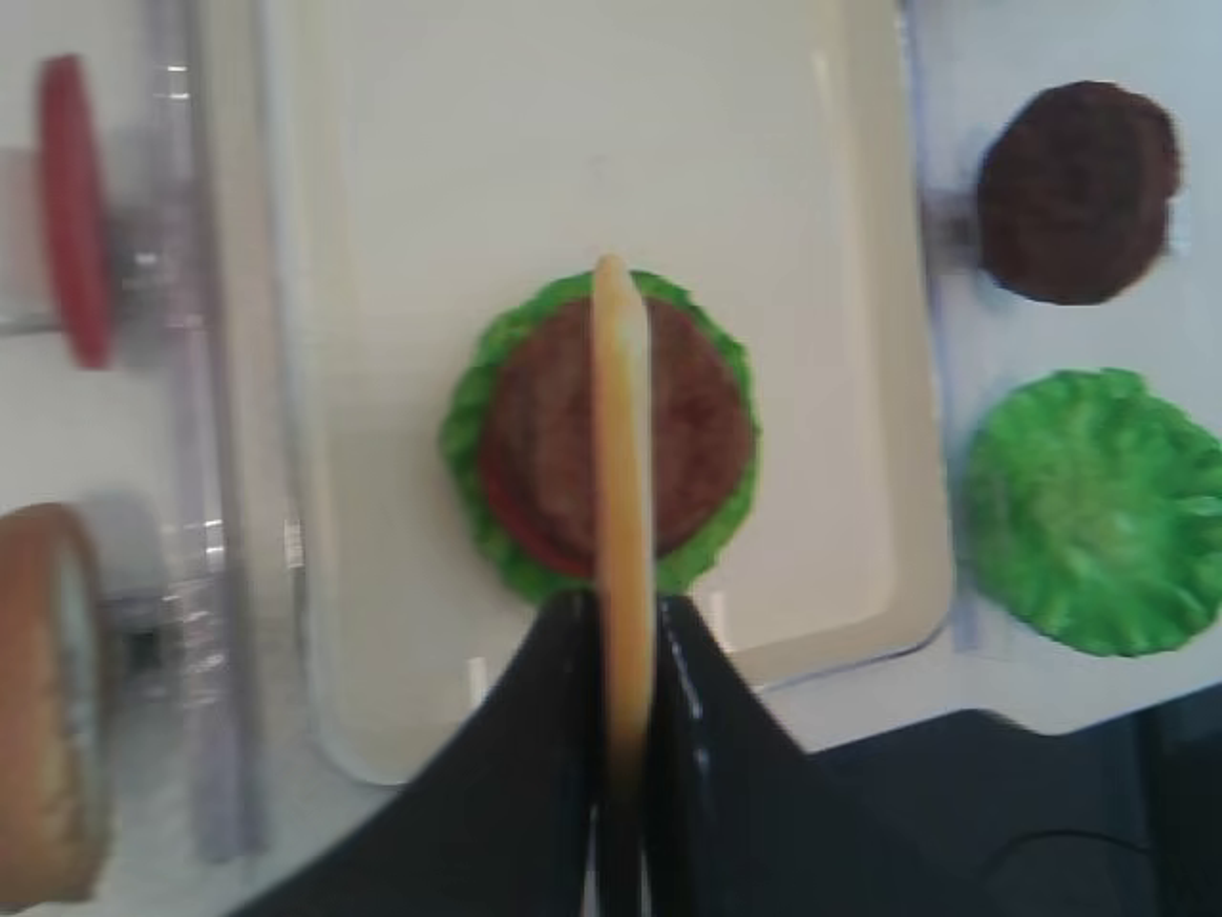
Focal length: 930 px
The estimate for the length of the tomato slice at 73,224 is 0.077 metres.
